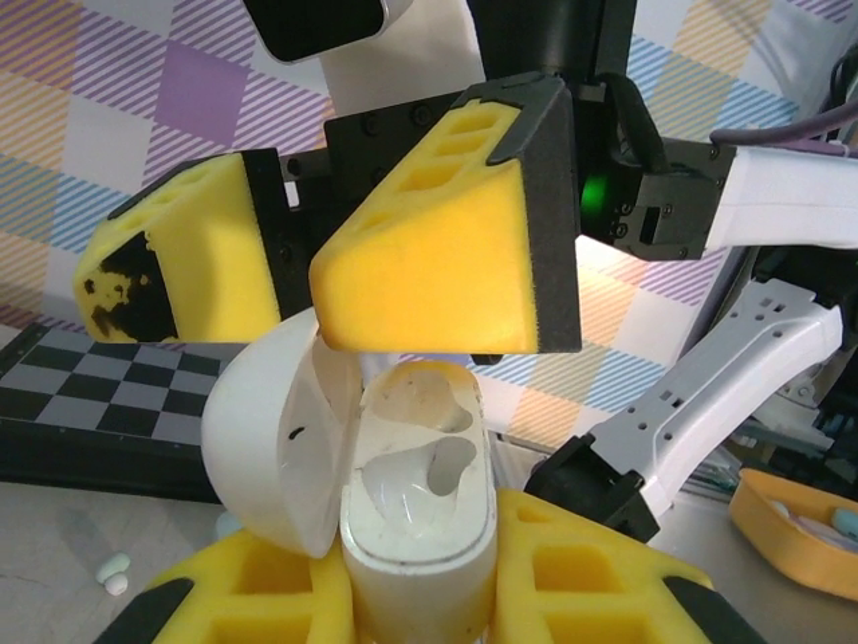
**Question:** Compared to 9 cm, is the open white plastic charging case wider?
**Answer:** no

